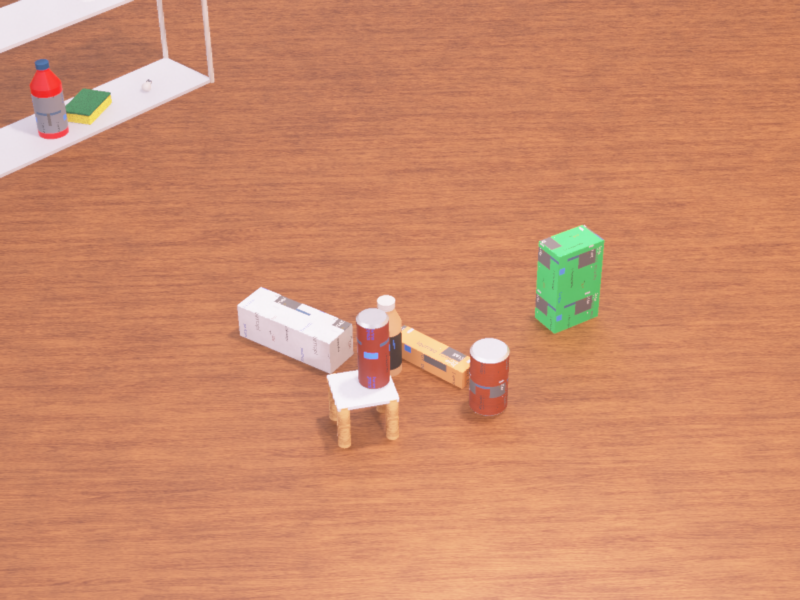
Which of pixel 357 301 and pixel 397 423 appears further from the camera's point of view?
pixel 357 301

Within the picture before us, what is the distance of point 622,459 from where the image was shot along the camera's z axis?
7.693ft

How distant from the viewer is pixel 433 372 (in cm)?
252.7

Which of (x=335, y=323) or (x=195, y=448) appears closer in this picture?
(x=195, y=448)

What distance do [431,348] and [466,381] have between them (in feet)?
0.292

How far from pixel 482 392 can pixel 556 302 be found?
0.272m

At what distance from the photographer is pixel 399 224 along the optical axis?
9.606ft

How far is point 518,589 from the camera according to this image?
2118 millimetres

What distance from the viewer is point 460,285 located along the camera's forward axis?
2.750 m

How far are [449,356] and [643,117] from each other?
3.415 feet

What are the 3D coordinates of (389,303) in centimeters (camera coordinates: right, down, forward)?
(-1.8, 0.6, 245.3)

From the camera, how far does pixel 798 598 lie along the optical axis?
2097 mm

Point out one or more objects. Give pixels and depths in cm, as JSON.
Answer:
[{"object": "can", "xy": [488, 377], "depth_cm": 238.3}]

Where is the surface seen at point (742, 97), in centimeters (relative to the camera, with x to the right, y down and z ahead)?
(80.3, -47.4, 335.5)

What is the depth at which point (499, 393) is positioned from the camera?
2.409 metres

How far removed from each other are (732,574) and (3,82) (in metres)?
2.179

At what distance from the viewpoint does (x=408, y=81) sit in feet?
11.288

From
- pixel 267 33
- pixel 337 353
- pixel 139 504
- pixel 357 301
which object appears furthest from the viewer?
pixel 267 33
